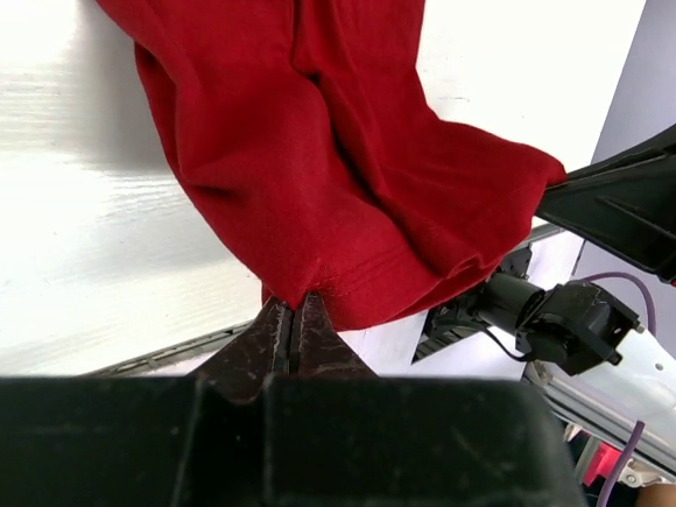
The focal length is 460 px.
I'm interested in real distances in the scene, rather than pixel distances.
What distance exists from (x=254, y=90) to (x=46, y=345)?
17.2 cm

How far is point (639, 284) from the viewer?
2.260ft

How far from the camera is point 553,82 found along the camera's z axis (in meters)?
0.489

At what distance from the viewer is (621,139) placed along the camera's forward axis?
0.661 m

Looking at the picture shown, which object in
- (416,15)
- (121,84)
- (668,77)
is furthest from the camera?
(668,77)

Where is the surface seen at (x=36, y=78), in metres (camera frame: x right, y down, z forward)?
(-0.128, -0.074, 0.185)

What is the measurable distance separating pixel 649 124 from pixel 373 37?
52.8 centimetres

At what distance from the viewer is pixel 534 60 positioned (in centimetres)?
44.7

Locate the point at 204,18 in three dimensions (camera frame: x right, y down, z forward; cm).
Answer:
(-6.4, -11.2, 21.3)

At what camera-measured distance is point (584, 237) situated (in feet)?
0.893

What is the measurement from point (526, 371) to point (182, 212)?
0.749 meters

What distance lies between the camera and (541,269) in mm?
681

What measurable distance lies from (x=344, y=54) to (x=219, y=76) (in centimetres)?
8.7

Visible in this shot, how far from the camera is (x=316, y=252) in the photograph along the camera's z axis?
0.150 meters

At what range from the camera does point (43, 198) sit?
205mm

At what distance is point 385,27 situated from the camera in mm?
297

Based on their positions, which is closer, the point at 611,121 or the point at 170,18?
the point at 170,18

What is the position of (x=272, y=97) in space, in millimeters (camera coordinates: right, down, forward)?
(-34, -79, 230)

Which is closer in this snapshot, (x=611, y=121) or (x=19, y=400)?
(x=19, y=400)

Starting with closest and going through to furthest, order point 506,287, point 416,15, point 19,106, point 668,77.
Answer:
point 19,106 → point 416,15 → point 506,287 → point 668,77

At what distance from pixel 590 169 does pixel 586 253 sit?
0.555 metres

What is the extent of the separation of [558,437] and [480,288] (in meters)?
0.523

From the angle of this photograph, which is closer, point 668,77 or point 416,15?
point 416,15
